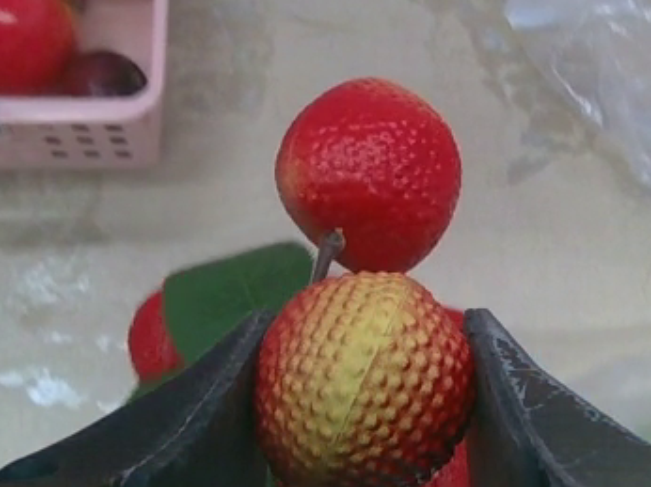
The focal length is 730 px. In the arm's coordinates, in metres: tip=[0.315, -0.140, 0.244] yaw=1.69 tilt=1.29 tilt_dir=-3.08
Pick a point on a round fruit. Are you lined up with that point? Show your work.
Round fruit: pixel (367, 157)
Spot straight below the gripper: (371, 325)
Gap right in the image ≈ -0.003 m
Gap up in the image ≈ 0.038 m
Image right, in the arm's axes = (cos(yaw), sin(yaw)) = (cos(1.69), sin(1.69)) = (-0.119, 0.993)
Image up, in the arm's axes = (-sin(yaw), cos(yaw)) = (-0.993, -0.119)
Move = gap right × image right + gap up × image up = -0.003 × (-0.119, 0.993) + 0.038 × (-0.993, -0.119) = (-0.037, -0.008) m
New position = tip + move = (0.315, -0.140) + (-0.037, -0.008) = (0.278, -0.148) m
Distance to move = √((-0.037)² + (-0.008)²) = 0.038 m
Lined up (within 0.02 m)? 0.038 ≥ 0.02, so no
